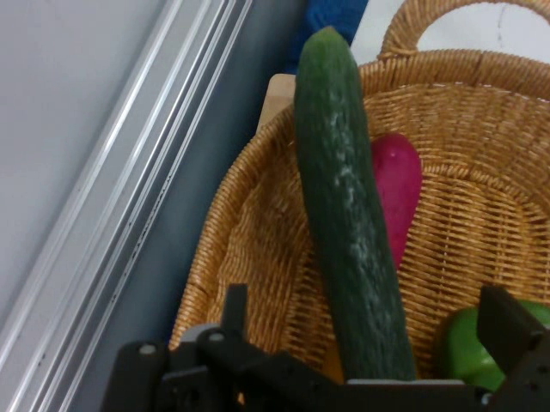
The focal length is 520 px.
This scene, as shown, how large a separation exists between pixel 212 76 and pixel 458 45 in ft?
0.83

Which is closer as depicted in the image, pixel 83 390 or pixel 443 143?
pixel 443 143

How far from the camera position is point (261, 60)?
67.0 centimetres

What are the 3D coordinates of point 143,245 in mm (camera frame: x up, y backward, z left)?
(-38, -499, 127)

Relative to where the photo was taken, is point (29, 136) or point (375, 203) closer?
point (375, 203)

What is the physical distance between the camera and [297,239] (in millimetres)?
343

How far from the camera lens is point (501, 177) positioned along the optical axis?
335 mm

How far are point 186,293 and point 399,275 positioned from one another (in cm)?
13.5

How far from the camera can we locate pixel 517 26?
15.46 inches

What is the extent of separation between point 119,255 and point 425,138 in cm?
28.6

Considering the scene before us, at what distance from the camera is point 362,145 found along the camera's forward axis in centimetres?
26.1

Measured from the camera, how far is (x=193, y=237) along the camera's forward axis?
64.4cm

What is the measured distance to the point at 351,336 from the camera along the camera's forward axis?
0.784 feet

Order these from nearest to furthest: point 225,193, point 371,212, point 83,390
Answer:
point 371,212 < point 225,193 < point 83,390

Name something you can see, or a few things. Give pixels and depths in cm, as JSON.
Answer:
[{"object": "pepper", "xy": [470, 352], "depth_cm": 24.0}, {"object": "sweet potato", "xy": [399, 197], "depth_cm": 30.4}]

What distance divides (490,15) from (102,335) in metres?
0.43

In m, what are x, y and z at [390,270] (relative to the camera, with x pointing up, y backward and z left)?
(-0.031, -0.247, -0.055)

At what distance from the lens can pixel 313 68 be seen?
26.9cm
